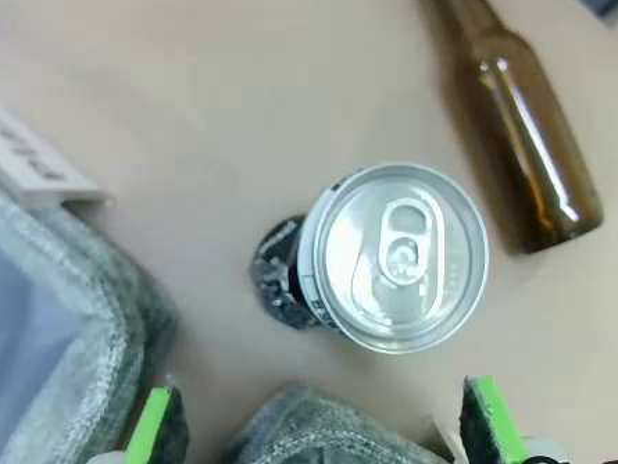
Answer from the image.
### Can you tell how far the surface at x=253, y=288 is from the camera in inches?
10.0 inches.

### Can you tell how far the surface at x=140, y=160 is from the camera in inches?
10.1 inches.

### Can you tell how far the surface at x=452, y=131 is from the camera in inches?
11.2 inches.

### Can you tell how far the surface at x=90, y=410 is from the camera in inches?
5.6 inches.

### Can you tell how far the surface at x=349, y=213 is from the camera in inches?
5.4 inches.

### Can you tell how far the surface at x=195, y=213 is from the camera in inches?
10.1 inches.

